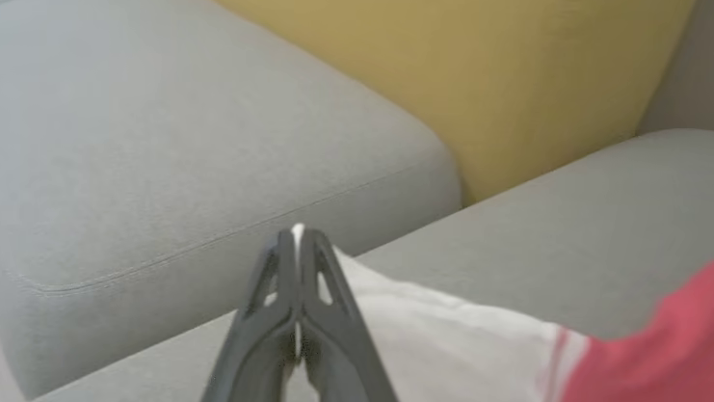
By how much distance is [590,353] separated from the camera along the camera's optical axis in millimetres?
286

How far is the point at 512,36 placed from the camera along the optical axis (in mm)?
585

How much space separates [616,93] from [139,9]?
909mm

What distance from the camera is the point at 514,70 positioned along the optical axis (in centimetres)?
60.4

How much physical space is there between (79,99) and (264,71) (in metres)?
0.272

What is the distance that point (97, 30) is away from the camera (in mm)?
843

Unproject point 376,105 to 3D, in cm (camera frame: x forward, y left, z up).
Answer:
(69.4, -2.6, 13.8)

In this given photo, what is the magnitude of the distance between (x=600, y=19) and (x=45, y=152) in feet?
2.169

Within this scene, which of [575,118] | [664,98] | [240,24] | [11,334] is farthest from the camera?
[240,24]

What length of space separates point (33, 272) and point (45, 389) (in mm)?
113

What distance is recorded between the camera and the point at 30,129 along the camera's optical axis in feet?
1.844

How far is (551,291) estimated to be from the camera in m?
0.372

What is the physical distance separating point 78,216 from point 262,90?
0.316 meters

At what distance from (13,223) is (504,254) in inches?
18.75

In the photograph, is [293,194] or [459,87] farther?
[459,87]

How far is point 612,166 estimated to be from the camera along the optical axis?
56.7 cm

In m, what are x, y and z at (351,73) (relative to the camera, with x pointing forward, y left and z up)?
(0.849, 0.012, 0.227)

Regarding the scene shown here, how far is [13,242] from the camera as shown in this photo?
1.391ft

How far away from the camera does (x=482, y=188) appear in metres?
0.708

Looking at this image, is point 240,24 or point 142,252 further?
point 240,24

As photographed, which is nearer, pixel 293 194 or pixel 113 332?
pixel 113 332

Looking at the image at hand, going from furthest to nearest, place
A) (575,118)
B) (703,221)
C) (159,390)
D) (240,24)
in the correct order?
(240,24)
(575,118)
(703,221)
(159,390)

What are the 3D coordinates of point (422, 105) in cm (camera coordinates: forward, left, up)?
(72.9, -9.6, 14.3)
